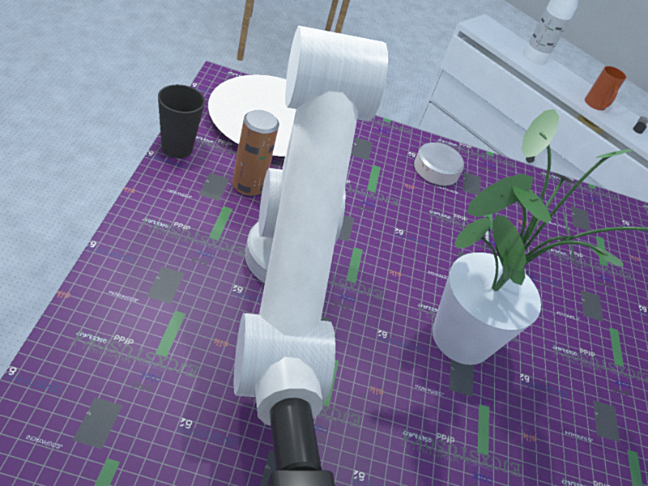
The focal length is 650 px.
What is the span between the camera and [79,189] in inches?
83.17

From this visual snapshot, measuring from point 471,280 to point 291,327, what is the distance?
10.77 inches

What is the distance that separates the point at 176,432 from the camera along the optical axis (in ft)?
2.440

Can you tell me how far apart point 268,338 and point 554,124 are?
0.400 m

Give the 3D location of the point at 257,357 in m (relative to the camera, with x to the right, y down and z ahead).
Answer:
(-0.071, 0.122, 0.692)

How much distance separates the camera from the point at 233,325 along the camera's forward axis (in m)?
0.859

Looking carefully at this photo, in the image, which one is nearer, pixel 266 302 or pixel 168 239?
pixel 266 302

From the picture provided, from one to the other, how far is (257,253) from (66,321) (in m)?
0.261

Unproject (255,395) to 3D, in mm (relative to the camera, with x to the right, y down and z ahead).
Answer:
(-76, 168, 719)

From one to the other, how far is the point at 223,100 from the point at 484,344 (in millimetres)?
625

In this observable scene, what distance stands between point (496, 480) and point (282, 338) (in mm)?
330

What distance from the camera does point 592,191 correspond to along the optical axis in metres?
1.258

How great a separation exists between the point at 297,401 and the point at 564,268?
24.02 inches

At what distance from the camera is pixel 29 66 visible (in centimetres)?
246.8

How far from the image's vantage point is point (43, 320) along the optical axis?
799 mm

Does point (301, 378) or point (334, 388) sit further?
point (334, 388)

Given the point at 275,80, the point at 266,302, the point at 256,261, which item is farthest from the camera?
the point at 275,80

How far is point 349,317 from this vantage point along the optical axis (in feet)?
2.994

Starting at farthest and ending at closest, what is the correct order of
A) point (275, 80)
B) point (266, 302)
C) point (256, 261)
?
1. point (275, 80)
2. point (256, 261)
3. point (266, 302)

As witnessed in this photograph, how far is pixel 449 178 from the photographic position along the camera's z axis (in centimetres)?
114.4

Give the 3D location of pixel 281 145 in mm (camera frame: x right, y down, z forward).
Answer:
(-73, -168, 1123)

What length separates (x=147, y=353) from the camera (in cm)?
80.1
